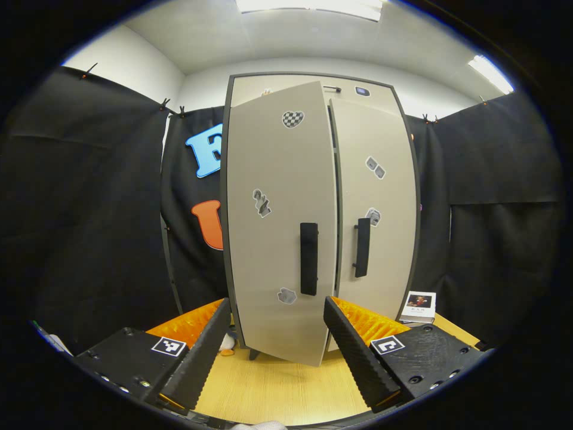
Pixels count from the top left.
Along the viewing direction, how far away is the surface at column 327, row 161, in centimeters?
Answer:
about 31.2 centimeters
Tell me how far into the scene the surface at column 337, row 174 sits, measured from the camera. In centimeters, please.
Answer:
about 32.9 centimeters
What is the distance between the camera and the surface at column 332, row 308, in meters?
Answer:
about 0.125 meters
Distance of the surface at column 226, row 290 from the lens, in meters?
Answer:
about 0.925 meters
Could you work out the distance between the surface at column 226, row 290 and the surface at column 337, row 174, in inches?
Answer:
about 35.8 inches
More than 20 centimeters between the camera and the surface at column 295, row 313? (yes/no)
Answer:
yes
